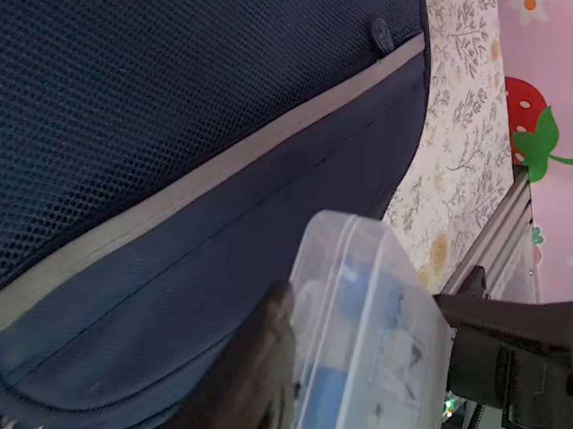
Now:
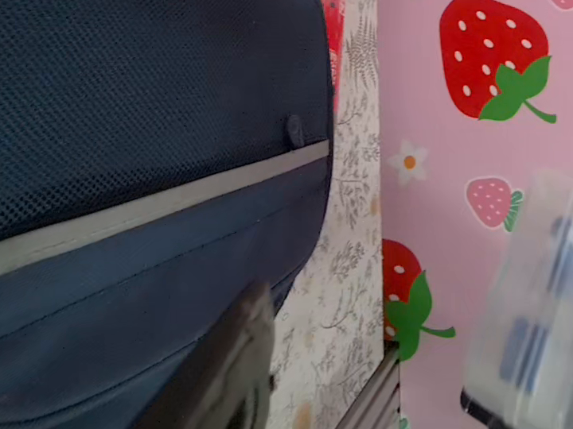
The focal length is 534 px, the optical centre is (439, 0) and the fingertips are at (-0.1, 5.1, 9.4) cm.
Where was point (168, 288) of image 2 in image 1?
[256, 235]
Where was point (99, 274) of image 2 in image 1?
[175, 245]
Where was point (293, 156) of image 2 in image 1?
[382, 65]
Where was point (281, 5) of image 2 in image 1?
out of view
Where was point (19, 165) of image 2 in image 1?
[55, 168]
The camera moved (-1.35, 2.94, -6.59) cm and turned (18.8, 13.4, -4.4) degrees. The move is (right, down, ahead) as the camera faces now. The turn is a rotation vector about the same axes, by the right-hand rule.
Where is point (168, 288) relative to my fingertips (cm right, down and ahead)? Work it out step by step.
In image 1: (256, 235)
Lens distortion: small
With the camera's turn undone = (256, 235) rotated by (-18.8, -13.4, 4.4) degrees = (-9, 523)
Disparity in y = 523 - 288 = 235 px
Pixels from centre = 523 - 0 = 523 px
Depth = (focal length · move down - pixels from centre · move ahead) / disparity = (534 · 2.94 - 523 · (-6.59)) / 235 = (1569.96 - (-3446.57)) / 235 = 5016.53 / 235 = 21.3 cm
Right of the camera ≈ -10.7 cm
Down from the camera ≈ 10.7 cm
From the fingertips = (right, down, depth) - fingertips = (-10.7, 10.7, 21.3) - (-0.1, 5.1, 9.4) = (-10.6, 5.6, 11.9) cm
Would closing now pinch that exact spot? no
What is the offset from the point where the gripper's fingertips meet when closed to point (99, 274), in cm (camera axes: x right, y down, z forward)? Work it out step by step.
In image 1: (175, 245)
Lens distortion: small
With the camera's turn undone = (175, 245) rotated by (-18.8, -13.4, 4.4) degrees = (-154, 554)
Disparity in y = 554 - 274 = 280 px
Pixels from centre = 554 - 0 = 554 px
Depth = (focal length · move down - pixels from centre · move ahead) / disparity = (534 · 2.94 - 554 · (-6.59)) / 280 = (1569.96 - (-3650.86)) / 280 = 5220.82 / 280 = 18.6 cm
Right of the camera ≈ -11.8 cm
Down from the camera ≈ 8.9 cm
From the fingertips = (right, down, depth) - fingertips = (-11.8, 8.9, 18.6) - (-0.1, 5.1, 9.4) = (-11.7, 3.8, 9.2) cm
Would closing now pinch that exact spot? no
